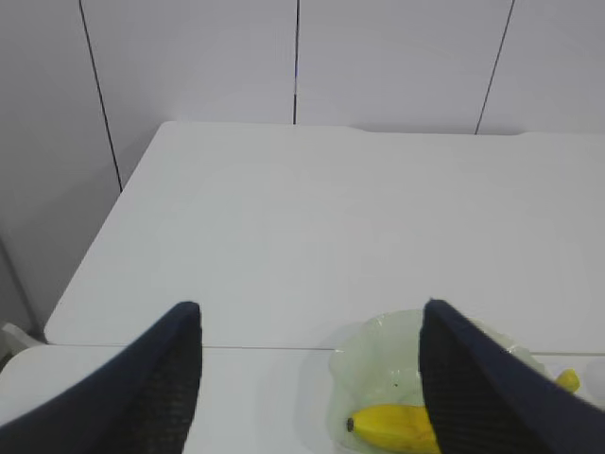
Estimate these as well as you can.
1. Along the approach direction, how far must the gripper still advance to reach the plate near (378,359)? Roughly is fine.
Depth-wise, along the approach, the plate near (378,359) lies in front of the fingers by 29 cm.
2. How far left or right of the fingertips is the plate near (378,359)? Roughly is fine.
The lateral shift required before the jaws line up with the plate near (378,359) is 7 cm right.
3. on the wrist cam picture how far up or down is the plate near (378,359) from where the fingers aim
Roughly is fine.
The gripper's vertical error to the plate near (378,359), expressed in its own frame, is 24 cm down.
